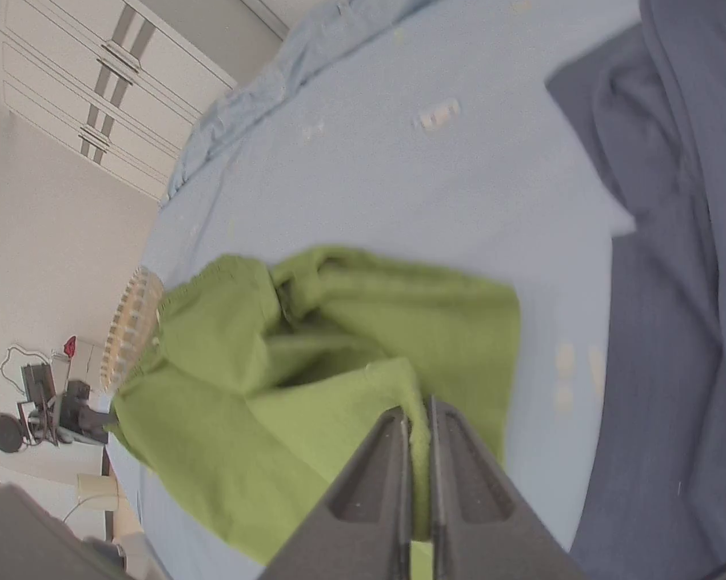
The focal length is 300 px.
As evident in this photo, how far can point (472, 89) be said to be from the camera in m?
0.227

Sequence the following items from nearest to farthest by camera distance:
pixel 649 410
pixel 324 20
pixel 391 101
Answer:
pixel 649 410
pixel 391 101
pixel 324 20

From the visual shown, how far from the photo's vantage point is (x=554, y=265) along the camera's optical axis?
0.466ft

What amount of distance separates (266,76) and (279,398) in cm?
74.4

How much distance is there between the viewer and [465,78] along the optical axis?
238mm

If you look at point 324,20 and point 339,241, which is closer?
point 339,241

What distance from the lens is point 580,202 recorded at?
0.140 m

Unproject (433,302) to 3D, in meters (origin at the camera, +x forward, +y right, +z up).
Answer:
(0.159, 0.038, -0.007)

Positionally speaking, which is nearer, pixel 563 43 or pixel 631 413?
pixel 631 413

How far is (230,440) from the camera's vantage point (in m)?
0.249

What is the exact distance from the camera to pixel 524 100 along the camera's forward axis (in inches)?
7.29

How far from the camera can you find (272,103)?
1.958 ft

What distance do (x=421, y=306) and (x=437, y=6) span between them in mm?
503

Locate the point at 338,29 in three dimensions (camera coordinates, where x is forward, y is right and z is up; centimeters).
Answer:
(45.5, -6.8, 50.4)

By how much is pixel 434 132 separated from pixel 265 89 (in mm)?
580

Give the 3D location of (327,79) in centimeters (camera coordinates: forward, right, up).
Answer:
(47.0, -7.8, 38.5)

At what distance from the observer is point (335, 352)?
18.9 cm

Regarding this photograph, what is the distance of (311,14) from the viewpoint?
0.572 m

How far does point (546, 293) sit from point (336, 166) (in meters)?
0.267

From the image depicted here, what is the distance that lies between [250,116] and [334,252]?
0.656 metres

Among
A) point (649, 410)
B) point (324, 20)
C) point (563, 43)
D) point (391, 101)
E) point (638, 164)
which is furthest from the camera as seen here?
point (324, 20)

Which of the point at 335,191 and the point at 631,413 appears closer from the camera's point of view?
the point at 631,413

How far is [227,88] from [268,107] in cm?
85.1
